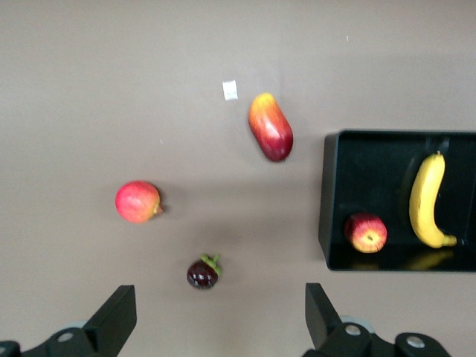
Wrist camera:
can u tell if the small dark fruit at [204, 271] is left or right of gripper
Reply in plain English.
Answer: To reach the small dark fruit at [204, 271], the hand has to go left.
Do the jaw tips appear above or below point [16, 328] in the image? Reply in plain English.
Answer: In the image, the jaw tips are above point [16, 328].
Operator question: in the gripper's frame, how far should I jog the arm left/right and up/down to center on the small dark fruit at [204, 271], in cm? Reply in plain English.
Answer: The sideways and vertical offset from the gripper's axis to the small dark fruit at [204, 271] is 6 centimetres to the left and 14 centimetres down.
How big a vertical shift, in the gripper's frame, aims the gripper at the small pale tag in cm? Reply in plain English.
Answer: The gripper's vertical error to the small pale tag, expressed in its own frame, is 19 centimetres up.
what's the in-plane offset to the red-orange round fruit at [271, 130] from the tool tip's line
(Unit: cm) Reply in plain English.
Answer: Depth aside, aligning with the red-orange round fruit at [271, 130] needs a move of 6 centimetres to the right and 12 centimetres up.
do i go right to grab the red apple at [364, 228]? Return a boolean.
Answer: true
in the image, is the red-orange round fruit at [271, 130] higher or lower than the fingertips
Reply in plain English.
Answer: In the image, the red-orange round fruit at [271, 130] appears higher than the fingertips.
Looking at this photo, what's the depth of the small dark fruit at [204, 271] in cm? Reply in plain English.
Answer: The depth at the small dark fruit at [204, 271] is 55 centimetres.
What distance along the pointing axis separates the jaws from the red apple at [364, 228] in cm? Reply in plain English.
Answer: In the gripper's forward direction, the gap from the tips to the red apple at [364, 228] measures 35 centimetres.
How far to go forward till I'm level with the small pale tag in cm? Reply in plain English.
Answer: The forward distance from the fingertips along the approach axis to the small pale tag is 38 centimetres.
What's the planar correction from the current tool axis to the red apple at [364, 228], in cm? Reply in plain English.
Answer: The in-plane displacement from the gripper axis to the red apple at [364, 228] amounts to 23 centimetres to the right and 5 centimetres down.
